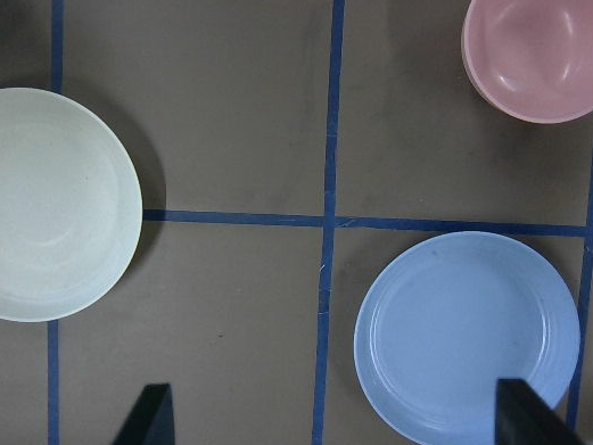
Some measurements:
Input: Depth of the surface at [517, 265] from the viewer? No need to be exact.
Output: 48 centimetres
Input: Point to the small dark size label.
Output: can't see any small dark size label
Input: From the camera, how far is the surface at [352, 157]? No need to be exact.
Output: 47 centimetres
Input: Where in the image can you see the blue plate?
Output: [467, 340]
